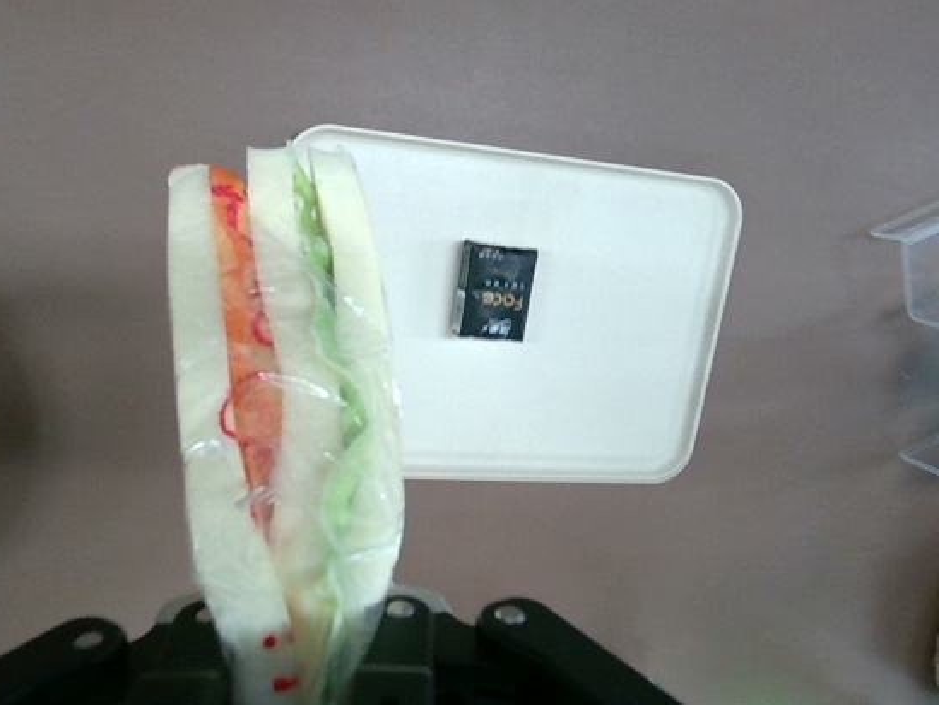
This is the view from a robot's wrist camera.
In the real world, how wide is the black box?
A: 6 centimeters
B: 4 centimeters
A
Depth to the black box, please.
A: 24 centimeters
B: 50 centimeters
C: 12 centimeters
B
